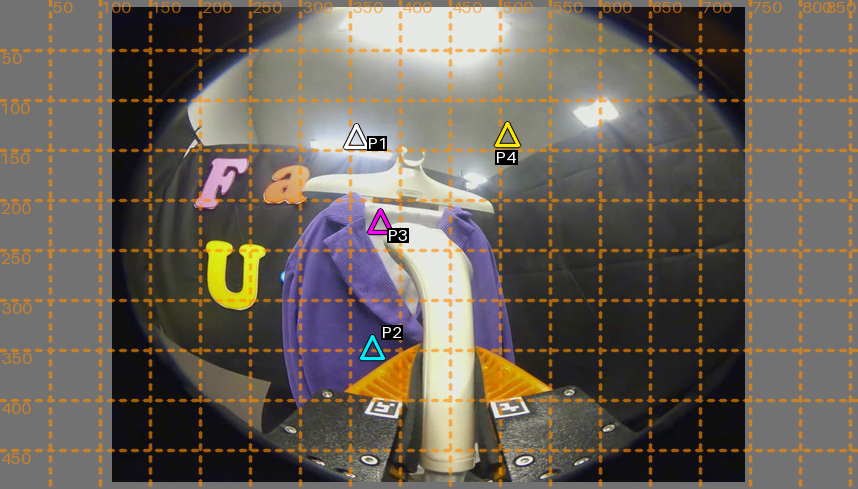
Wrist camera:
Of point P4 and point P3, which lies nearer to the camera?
Point P3 is nearer the lens.
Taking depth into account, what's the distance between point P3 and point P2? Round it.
Roughly 9 in in a straight line.
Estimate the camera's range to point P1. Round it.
About 89 in from the camera.
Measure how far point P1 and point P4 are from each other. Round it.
Best guess: 72 in.
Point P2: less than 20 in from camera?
Yes
